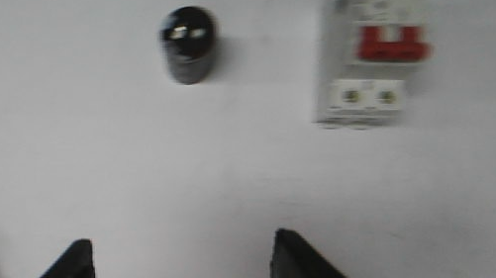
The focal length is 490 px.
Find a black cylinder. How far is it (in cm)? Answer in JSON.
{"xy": [189, 30], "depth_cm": 25.8}
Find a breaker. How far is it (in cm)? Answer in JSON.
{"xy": [376, 23], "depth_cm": 23.1}
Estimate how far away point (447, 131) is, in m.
0.292
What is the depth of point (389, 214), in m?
0.285
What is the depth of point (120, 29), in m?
0.311
